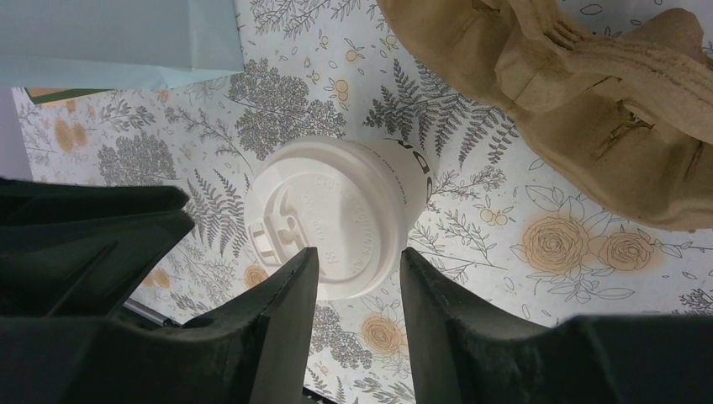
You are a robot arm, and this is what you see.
1. Taking x to grow rightward, would the offset dx = x_object - x_centre for the pale-blue paper bag at x=77, y=44 be positive or negative?
negative
2. Is a left pan the correct fix for the pale-blue paper bag at x=77, y=44 being off-centre?
yes
